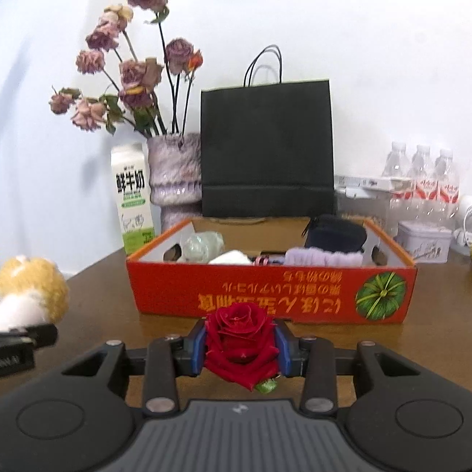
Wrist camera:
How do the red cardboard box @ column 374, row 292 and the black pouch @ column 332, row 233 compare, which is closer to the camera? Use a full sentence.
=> Between the red cardboard box @ column 374, row 292 and the black pouch @ column 332, row 233, the one more in the foreground is the red cardboard box.
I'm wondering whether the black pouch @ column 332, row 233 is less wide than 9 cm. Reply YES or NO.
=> YES
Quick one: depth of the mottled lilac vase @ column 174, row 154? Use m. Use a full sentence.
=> From where the picture was taken, the mottled lilac vase @ column 174, row 154 is about 0.495 m away.
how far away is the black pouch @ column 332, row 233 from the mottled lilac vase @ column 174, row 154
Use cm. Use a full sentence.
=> Taking depth into account, the mottled lilac vase @ column 174, row 154 and the black pouch @ column 332, row 233 are 35.6 cm apart.
